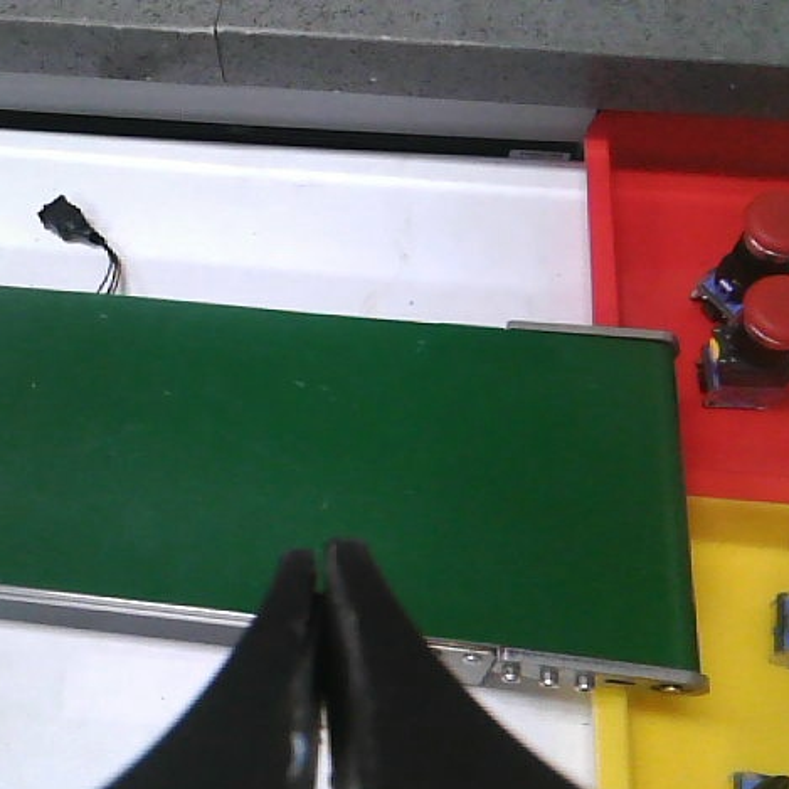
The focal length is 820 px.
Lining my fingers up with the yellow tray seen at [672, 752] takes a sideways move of 14.9 cm right.
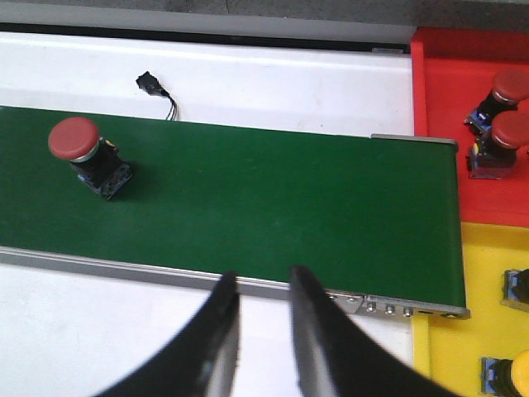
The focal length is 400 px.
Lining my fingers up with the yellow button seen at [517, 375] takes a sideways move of 17.6 cm right.
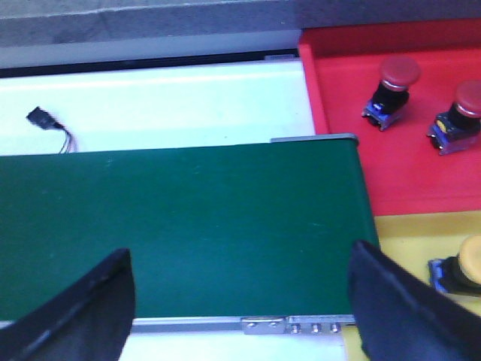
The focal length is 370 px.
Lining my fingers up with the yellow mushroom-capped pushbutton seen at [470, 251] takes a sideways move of 16.5 cm right.
